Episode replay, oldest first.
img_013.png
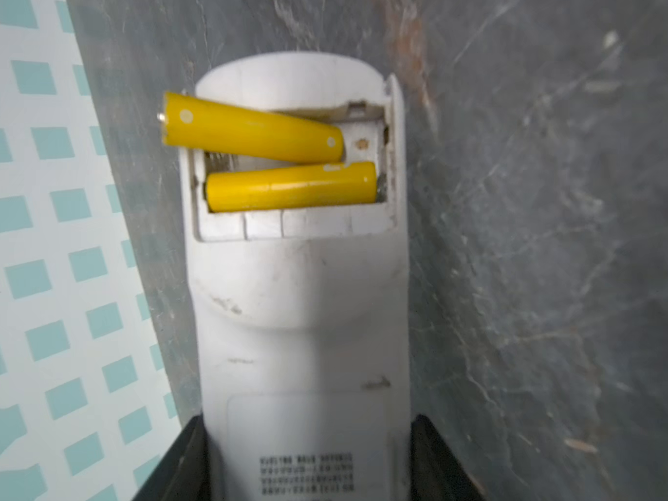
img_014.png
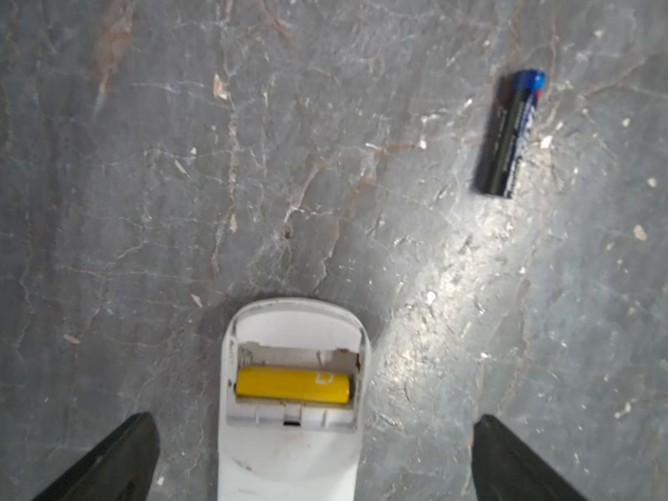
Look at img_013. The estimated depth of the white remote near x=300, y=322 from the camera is 7.8 cm.
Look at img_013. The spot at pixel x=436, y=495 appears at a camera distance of 7.3 cm.
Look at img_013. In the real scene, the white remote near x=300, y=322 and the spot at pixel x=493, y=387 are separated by 6.3 cm, point to point.
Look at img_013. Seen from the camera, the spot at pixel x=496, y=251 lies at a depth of 9.0 cm.
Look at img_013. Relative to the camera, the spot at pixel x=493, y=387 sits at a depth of 10.0 cm.
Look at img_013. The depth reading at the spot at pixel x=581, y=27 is 6.9 cm.
